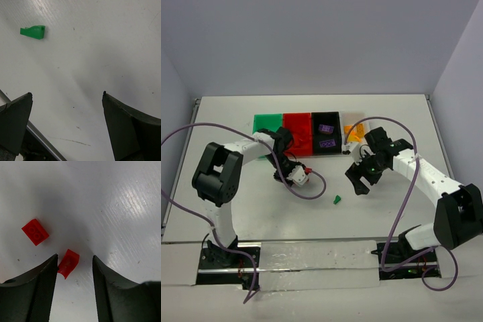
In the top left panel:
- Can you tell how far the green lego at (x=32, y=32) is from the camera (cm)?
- 19.4 centimeters
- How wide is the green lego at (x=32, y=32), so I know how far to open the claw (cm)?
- 1.6 centimeters
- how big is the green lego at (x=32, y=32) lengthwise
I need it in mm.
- 36 millimeters
